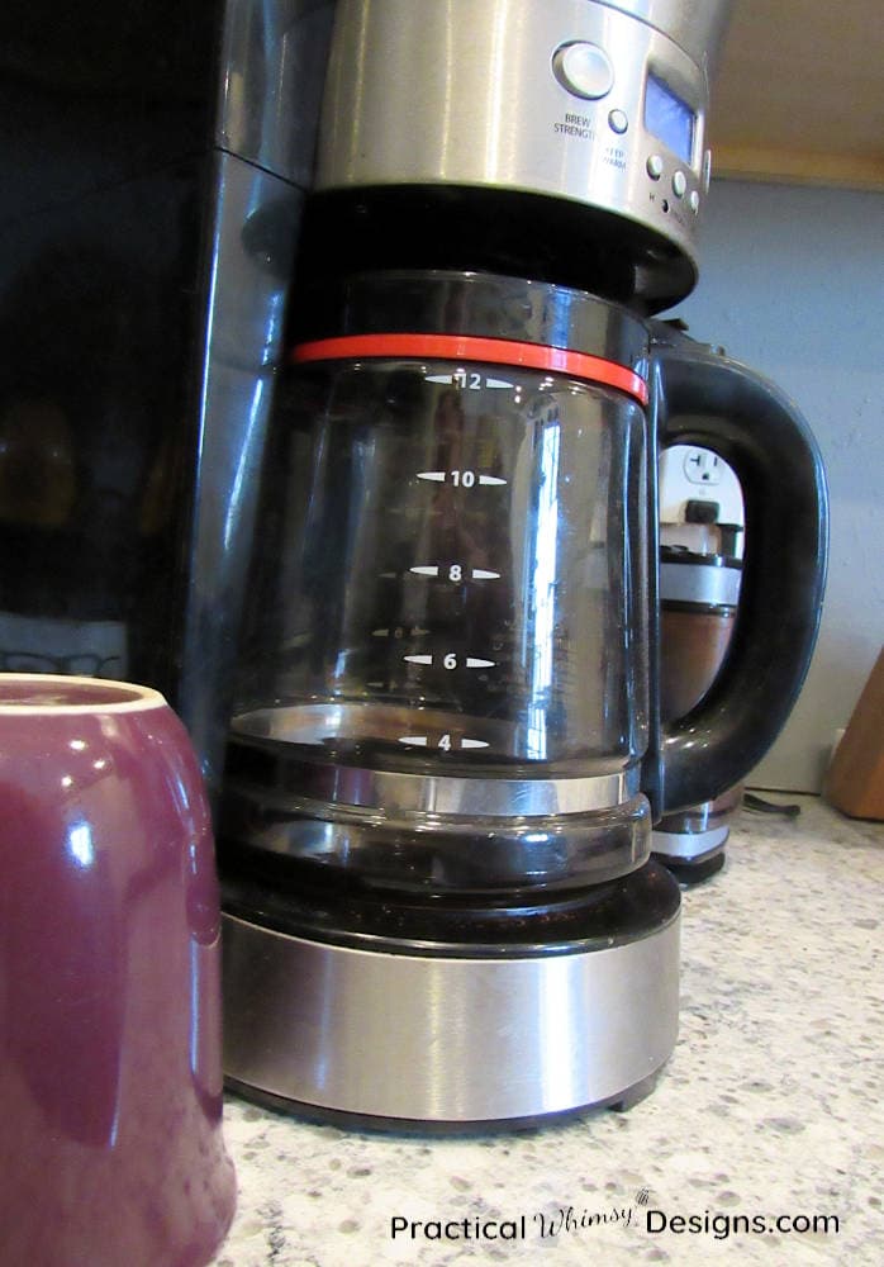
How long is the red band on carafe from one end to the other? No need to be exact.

0.12 m

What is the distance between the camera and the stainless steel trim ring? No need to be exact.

0.54 m

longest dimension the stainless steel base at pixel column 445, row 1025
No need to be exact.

0.14 m

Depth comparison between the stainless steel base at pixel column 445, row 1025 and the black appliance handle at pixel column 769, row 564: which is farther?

The black appliance handle

